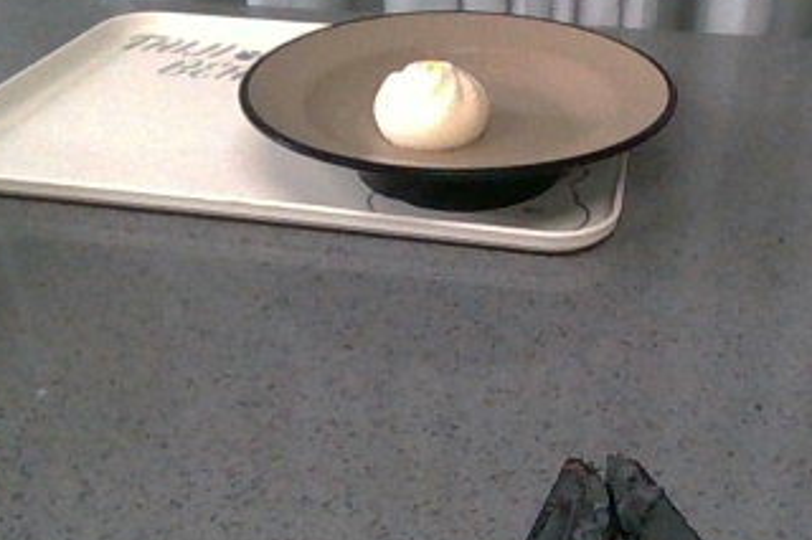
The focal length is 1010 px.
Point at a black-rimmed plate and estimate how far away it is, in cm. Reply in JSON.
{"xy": [577, 95], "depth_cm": 55.6}
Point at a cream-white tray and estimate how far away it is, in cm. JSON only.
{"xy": [125, 117], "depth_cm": 59.7}
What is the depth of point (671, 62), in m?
0.701
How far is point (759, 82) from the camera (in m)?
0.670
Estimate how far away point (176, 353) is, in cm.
39.6
